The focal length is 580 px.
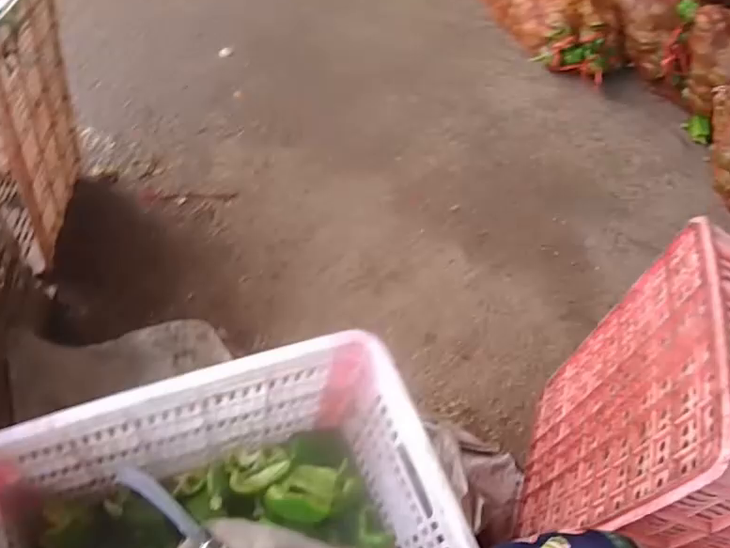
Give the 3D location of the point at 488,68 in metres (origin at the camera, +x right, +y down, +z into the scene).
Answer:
(0.353, -0.606, 1.591)

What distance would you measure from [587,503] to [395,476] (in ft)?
0.806

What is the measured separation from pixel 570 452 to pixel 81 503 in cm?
68.7

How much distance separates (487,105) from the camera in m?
1.492

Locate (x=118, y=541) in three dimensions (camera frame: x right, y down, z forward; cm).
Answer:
(-33.8, 35.2, 67.3)

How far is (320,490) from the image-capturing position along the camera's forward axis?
747 millimetres

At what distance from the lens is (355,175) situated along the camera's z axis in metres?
1.235

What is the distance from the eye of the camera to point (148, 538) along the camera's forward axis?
2.188 ft

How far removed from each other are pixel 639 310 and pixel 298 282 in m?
0.596

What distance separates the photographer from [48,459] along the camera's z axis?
1.866ft

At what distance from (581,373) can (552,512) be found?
0.711 feet

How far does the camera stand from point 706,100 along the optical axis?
60.88 inches

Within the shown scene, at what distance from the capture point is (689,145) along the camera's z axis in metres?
1.655

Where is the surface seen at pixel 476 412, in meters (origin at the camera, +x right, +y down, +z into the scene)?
(0.188, 0.230, 0.946)

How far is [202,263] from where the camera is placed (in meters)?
1.039

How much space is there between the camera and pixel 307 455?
0.792m
